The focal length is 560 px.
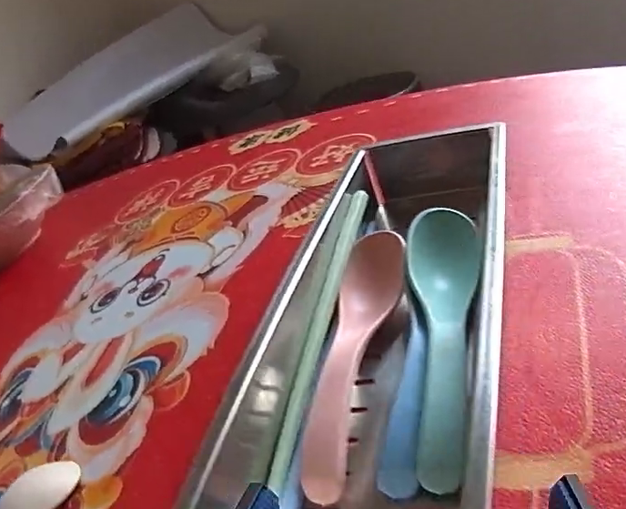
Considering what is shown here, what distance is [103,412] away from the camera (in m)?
0.289

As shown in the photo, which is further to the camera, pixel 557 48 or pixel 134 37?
pixel 134 37

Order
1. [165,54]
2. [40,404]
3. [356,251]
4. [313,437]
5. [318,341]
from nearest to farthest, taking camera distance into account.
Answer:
[313,437] < [318,341] < [356,251] < [40,404] < [165,54]

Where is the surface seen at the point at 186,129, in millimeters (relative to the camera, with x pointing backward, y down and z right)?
(-1122, -260, -263)

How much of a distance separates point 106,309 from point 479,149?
0.280 meters

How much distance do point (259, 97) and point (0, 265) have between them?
663mm

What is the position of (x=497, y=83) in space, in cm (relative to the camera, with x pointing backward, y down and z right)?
(-52.9, -17.8, 17.7)

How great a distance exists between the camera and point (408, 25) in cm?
119.6

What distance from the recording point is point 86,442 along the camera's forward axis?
0.272m

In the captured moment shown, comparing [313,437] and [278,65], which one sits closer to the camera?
[313,437]

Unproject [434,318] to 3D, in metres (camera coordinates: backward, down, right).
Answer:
(-0.215, 0.025, 0.047)

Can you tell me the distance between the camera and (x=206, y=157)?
64.1cm

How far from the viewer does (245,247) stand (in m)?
0.393

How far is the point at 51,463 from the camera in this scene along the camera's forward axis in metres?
0.251

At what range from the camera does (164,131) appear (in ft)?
3.627

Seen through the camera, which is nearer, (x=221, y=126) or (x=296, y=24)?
(x=221, y=126)

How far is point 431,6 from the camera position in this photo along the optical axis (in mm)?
1157

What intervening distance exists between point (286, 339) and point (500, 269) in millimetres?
89

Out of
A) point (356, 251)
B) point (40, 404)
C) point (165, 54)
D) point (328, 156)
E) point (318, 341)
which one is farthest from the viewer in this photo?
point (165, 54)

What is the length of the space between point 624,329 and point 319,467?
0.443 feet

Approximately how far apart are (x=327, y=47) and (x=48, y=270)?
94.3cm

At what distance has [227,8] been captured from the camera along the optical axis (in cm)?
130.1

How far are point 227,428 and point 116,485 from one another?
0.097 meters
